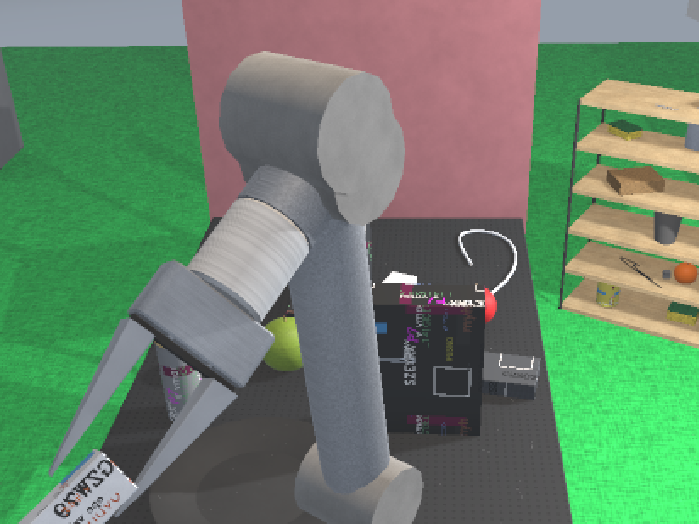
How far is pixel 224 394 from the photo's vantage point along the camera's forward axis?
0.651 m

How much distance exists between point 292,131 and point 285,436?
668 millimetres

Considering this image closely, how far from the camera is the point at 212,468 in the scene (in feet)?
3.899

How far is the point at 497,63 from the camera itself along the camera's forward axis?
5.531ft

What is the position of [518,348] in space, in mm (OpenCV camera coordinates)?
(261, 134, 1410)

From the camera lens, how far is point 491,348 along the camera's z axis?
141.3 centimetres

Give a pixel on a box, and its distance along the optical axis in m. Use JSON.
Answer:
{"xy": [509, 375], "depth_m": 1.305}

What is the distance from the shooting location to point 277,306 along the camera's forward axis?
155.1 centimetres

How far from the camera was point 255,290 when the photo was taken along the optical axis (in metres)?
0.650

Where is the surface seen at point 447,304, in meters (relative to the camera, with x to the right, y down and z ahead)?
(0.121, 0.053, 1.139)

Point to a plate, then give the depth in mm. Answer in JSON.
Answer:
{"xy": [238, 490], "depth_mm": 1149}

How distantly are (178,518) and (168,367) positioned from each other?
0.215m

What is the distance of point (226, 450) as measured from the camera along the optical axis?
121.4cm

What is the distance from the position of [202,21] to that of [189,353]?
116.8 centimetres

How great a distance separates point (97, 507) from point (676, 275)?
243.1 centimetres

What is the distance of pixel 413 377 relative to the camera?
1.194 m
